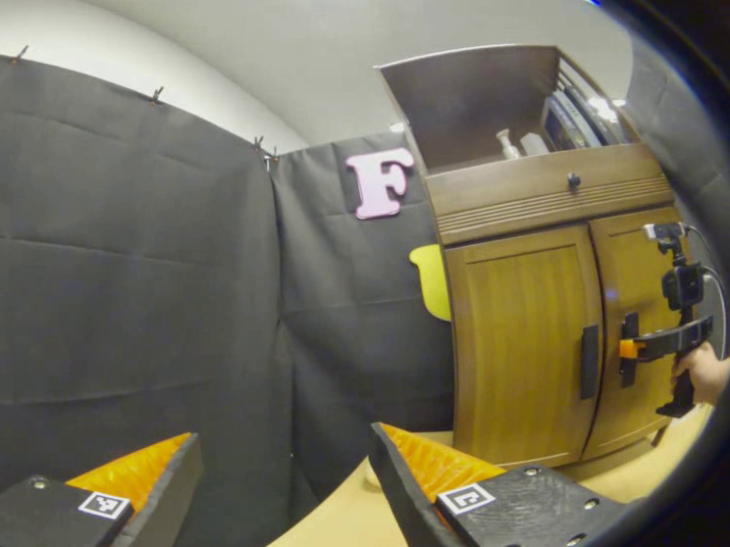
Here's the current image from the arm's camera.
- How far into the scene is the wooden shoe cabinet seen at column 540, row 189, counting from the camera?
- I'd say 53.0 centimetres.
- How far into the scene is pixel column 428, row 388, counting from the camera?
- I'd say 100.4 centimetres.
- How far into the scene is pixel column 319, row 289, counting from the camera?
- I'd say 116.6 centimetres.
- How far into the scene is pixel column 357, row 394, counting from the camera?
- I'd say 107.6 centimetres.
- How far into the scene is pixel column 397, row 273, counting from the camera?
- I'd say 109.7 centimetres.
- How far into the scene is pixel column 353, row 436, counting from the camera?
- I'd say 105.3 centimetres.
